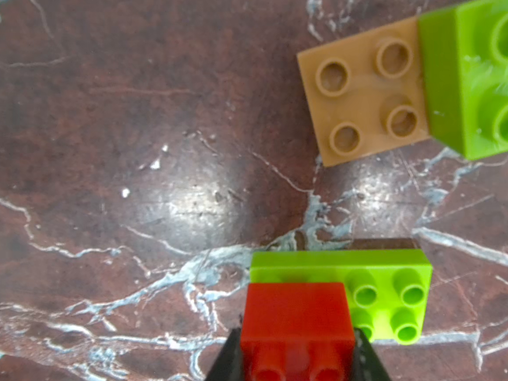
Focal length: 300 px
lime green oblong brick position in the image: column 391, row 297
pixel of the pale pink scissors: No pale pink scissors visible.
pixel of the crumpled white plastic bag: Not in frame.
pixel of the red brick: column 297, row 309
